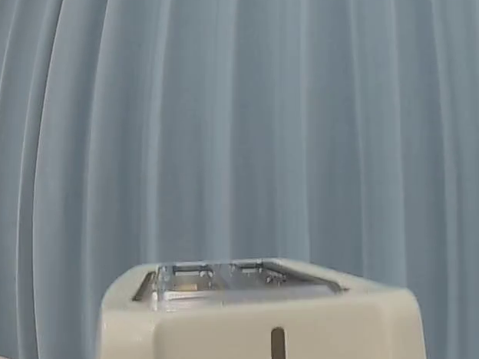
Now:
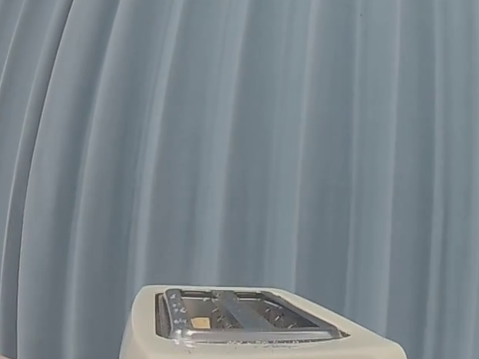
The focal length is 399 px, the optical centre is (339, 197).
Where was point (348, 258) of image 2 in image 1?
[361, 232]
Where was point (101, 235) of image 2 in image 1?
[111, 233]
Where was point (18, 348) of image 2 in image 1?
[39, 355]
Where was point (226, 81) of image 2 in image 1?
[221, 65]
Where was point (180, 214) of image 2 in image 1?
[187, 204]
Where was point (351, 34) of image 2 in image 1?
[345, 4]
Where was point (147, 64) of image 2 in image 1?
[141, 58]
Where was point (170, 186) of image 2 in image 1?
[174, 176]
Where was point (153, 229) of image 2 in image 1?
[162, 222]
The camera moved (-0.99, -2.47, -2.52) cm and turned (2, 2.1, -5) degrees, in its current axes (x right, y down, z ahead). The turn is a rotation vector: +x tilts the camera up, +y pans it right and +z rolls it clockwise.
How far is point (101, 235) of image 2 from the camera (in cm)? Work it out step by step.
Match in image 1: (111, 233)
Lens distortion: too large to triangulate
Depth by eye ≈ 90.7 cm
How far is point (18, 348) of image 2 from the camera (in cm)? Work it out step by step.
Match in image 1: (39, 355)
Lens distortion: too large to triangulate
Depth by eye ≈ 91.0 cm
